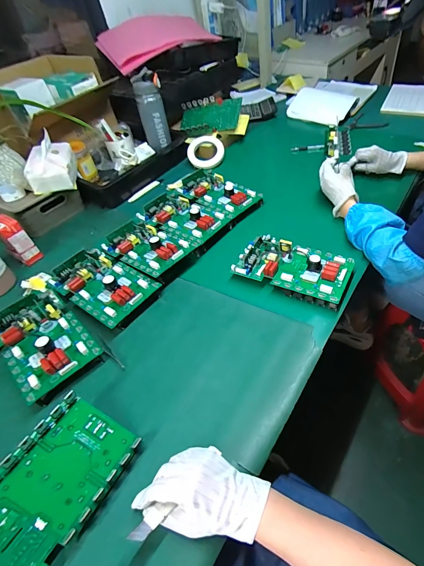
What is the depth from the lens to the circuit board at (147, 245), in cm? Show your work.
Edges: (107, 237), (198, 246)
Physical size across the view ≈ 20.4 cm
Size in pixels = √((198 − 107)² + (246 − 237)²) = 91 px
Focal length ≈ 320 px
Depth = focal length × physical size ÷ size in pixels = 320 × 20.4 ÷ 91 = 71.7 cm
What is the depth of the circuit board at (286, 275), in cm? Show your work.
Edges: (240, 254), (347, 288)
Physical size across the view ≈ 22.8 cm
Size in pixels = √((347 − 240)² + (288 − 254)²) = 112 px
Depth = focal length × physical size ÷ size in pixels = 320 × 22.8 ÷ 112 = 65.1 cm
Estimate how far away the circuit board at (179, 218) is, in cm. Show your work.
Edges: (138, 215), (230, 220)
Physical size across the view ≈ 22.4 cm
Size in pixels = √((230 − 138)² + (220 − 215)²) = 92 px
Depth = focal length × physical size ÷ size in pixels = 320 × 22.4 ÷ 92 = 77.9 cm
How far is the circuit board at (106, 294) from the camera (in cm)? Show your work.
Edges: (52, 273), (161, 289)
Physical size across the view ≈ 22.0 cm
Size in pixels = √((161 − 52)² + (289 − 273)²) = 110 px
Depth = focal length × physical size ÷ size in pixels = 320 × 22.0 ÷ 110 = 64.0 cm
